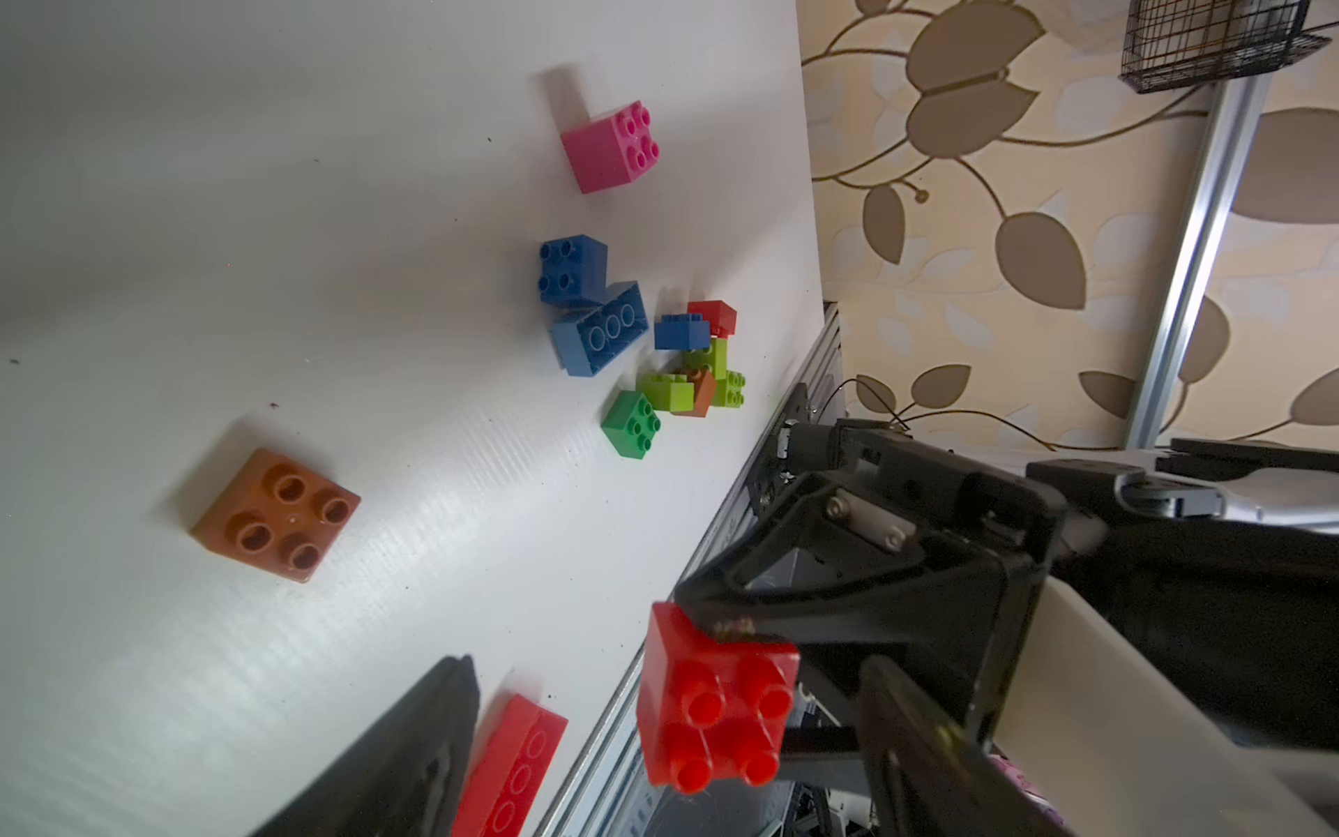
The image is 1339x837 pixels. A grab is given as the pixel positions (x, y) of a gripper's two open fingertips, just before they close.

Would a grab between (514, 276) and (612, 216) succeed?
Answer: No

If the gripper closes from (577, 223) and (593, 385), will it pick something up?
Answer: Yes

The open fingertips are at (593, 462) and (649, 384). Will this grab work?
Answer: No

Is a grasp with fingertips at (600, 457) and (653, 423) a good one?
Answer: No

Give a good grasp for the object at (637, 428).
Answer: [[610, 455], [630, 383]]

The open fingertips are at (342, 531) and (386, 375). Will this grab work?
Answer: No

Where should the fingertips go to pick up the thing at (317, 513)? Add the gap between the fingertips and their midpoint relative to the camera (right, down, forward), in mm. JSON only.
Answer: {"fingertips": [[189, 474], [347, 542]], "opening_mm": 54, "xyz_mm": [-137, 31, 164]}

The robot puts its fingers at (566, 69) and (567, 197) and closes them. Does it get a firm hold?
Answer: No

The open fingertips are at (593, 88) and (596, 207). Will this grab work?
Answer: Yes

